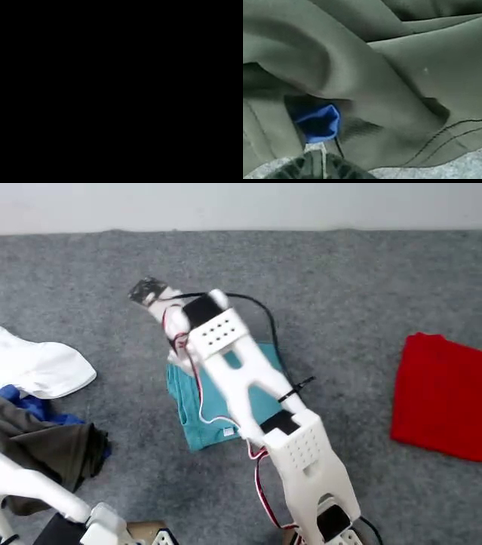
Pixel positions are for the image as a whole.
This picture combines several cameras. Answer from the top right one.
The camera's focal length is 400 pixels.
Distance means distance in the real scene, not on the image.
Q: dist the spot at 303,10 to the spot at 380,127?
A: Approximately 9.4 cm.
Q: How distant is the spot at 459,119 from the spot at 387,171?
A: Just about 5.6 cm.
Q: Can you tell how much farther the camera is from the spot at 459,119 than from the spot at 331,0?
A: By about 7.2 cm.
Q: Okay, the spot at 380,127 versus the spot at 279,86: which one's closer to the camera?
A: It looks like the spot at 279,86 is nearer.
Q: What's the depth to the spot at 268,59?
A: That's 12.9 cm.
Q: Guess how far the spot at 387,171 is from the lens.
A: That's 24.2 cm.
